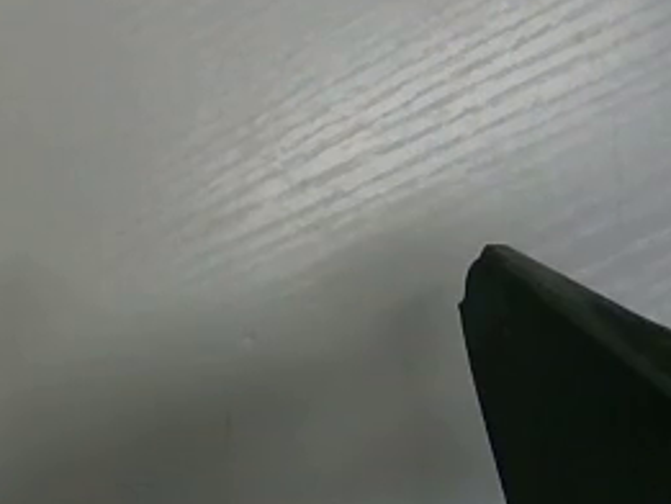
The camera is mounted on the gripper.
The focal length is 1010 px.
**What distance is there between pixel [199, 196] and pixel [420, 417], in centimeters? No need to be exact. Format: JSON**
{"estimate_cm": 6}

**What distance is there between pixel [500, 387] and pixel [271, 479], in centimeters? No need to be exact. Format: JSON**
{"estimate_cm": 7}

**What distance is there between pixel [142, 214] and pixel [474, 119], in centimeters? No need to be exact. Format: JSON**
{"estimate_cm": 7}

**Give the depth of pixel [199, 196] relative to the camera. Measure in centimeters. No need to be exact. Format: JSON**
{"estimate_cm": 20}

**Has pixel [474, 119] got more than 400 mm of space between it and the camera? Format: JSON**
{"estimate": false}

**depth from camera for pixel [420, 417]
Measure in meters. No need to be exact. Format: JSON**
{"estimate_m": 0.20}

